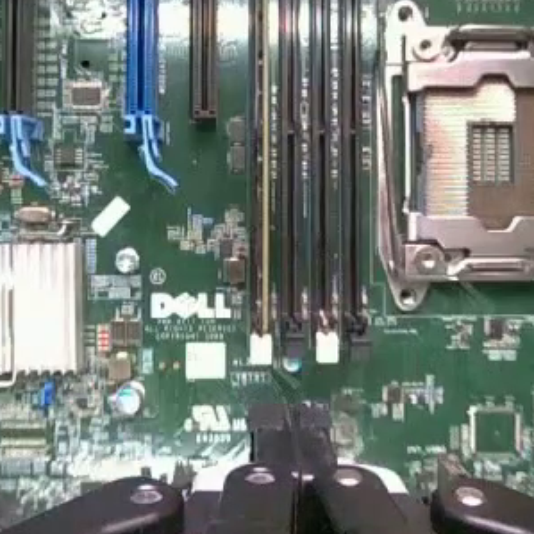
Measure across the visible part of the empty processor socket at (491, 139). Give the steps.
Physical size ~ 8.4 cm
Edge pixels: (490, 26), (493, 282)
Apparent size = sqrt((493 - 490)**2 + (282 - 26)**2) = 256 px
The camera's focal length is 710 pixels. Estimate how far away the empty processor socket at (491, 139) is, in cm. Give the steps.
Distance = focal length * physical size / apparent size = 710 * 8.4 / 256 = 23.3 cm
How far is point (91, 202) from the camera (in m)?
0.233
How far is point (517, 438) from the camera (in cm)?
23.4
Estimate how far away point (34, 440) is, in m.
0.230
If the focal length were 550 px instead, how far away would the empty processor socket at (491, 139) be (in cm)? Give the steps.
Distance = focal length * physical size / apparent size = 550 * 8.4 / 256 = 18.0 cm
